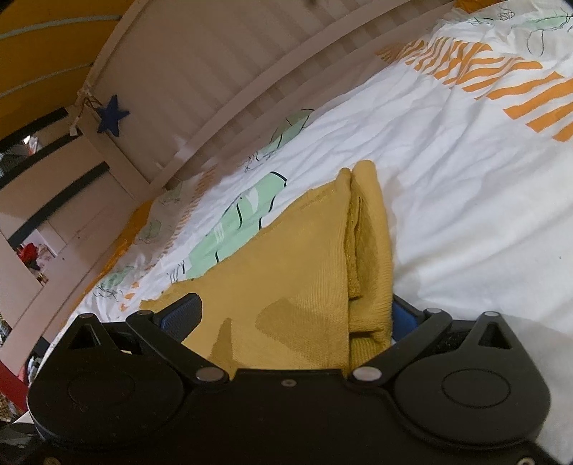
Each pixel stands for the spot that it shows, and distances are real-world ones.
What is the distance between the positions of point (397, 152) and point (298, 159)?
20.2cm

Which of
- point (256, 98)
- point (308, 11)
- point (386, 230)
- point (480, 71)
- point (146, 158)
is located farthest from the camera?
point (146, 158)

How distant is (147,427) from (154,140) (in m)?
1.470

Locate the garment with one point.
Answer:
(304, 279)

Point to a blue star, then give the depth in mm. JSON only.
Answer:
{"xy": [113, 120], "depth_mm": 1132}

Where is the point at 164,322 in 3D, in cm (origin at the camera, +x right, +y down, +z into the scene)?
(-4.9, 3.4, 9.2)

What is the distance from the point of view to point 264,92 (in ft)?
3.285

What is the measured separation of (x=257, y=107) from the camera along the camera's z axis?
1046 millimetres

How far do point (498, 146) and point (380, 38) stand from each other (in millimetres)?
938

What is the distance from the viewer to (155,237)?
894mm

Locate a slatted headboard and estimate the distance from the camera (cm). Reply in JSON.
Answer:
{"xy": [251, 72], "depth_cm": 95.9}

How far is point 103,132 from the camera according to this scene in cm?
117.9

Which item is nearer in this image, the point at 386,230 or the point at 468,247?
the point at 468,247

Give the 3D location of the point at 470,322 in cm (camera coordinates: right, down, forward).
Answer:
(6.4, 3.1, 7.5)

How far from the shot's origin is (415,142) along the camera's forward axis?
20.5 centimetres

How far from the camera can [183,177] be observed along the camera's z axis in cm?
128.9

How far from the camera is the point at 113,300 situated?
2.178 feet

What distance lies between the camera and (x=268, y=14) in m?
0.791

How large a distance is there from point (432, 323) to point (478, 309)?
2.2 centimetres

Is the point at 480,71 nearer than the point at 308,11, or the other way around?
the point at 480,71
